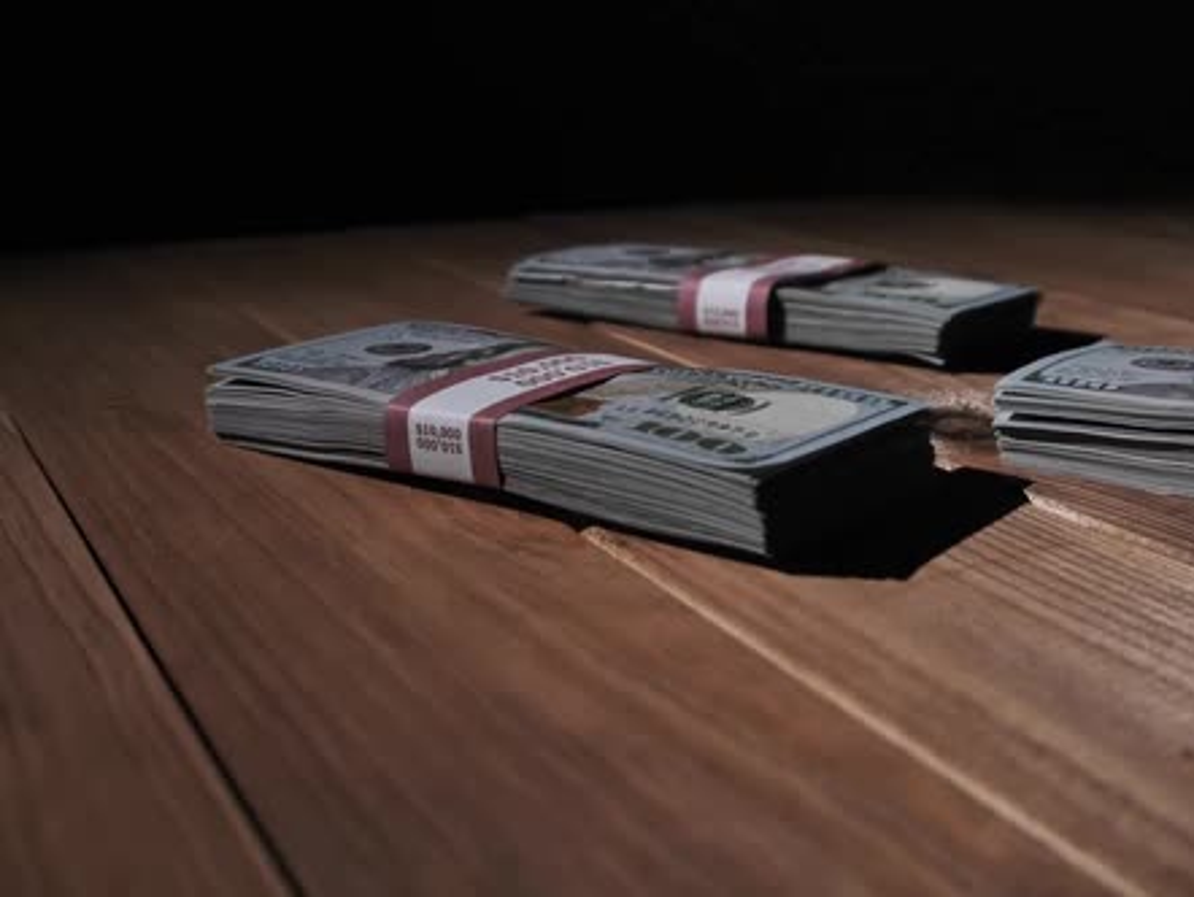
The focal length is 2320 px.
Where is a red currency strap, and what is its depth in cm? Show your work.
Location: (479, 406)
Edges: (387, 455), (649, 363)
Size in the image = sqrt((649 - 387)**2 + (455 - 363)**2) = 278 px
True size ~ 5.7 cm
Distance = focal length * true size / size in the image = 2320 * 5.7 / 278 = 47.6 cm
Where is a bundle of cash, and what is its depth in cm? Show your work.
Location: (584, 430)
Edges: (212, 382), (930, 474)
Size in the image = sqrt((930 - 212)**2 + (474 - 382)**2) = 724 px
True size ~ 14.7 cm
Distance = focal length * true size / size in the image = 2320 * 14.7 / 724 = 47.1 cm
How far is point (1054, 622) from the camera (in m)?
0.42
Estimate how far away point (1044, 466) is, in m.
0.50
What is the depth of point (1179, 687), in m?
0.39
